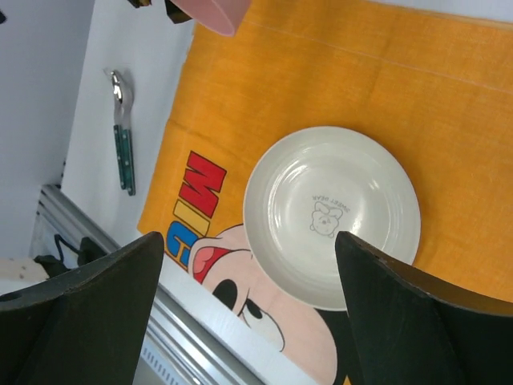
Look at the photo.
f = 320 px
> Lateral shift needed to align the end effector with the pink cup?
1.7 cm to the left
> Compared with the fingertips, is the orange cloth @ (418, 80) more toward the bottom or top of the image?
top
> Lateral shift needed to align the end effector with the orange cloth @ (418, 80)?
16.0 cm to the right
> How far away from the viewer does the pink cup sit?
approximately 22.7 cm
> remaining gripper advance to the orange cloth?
approximately 19.7 cm
